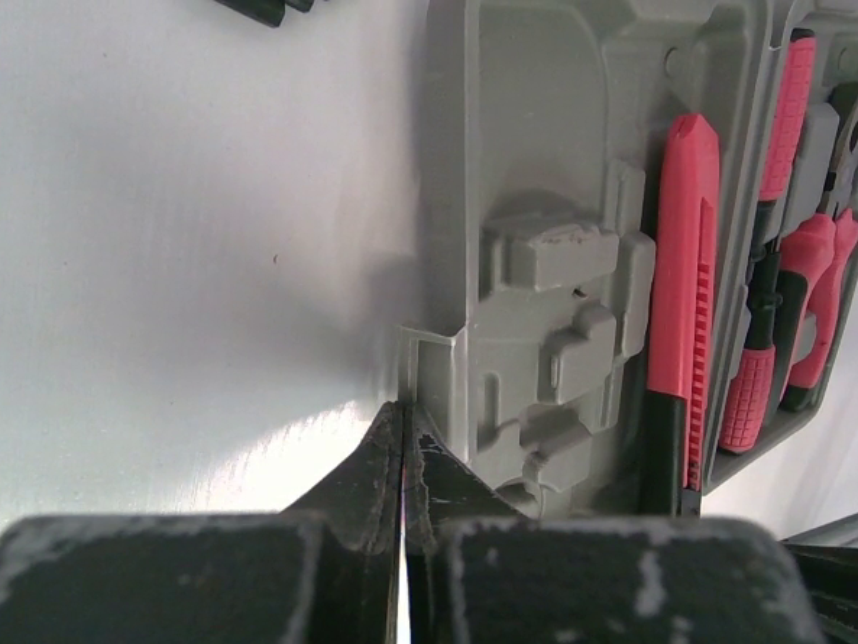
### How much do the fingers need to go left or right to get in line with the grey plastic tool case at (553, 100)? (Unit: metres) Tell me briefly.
0.042 m right, more or less.

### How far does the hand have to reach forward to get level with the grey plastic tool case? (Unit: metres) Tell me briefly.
0.071 m forward.

